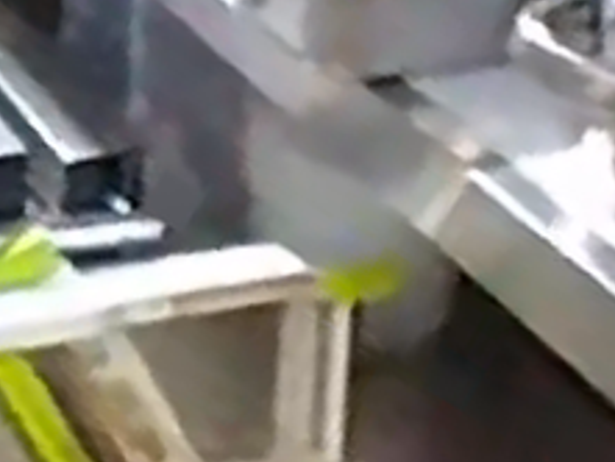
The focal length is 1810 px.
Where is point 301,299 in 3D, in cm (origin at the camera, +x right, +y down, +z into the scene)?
(-0.3, 3.4, 91.8)

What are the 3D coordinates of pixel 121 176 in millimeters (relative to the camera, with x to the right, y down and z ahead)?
(-95, -28, 924)

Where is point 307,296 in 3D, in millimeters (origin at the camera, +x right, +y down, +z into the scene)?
(0, 33, 912)

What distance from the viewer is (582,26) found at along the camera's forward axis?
26.93 inches

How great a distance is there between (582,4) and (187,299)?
0.284m

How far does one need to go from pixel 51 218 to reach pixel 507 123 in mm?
262

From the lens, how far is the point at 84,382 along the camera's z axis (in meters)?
0.894

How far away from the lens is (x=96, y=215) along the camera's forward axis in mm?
906

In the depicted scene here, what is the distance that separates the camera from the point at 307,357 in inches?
37.31

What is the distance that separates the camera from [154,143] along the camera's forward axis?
49.00 inches

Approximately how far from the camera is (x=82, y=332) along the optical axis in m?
0.861

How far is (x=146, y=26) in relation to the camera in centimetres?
124.5

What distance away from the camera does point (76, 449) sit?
0.872 metres

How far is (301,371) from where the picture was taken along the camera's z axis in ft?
3.126
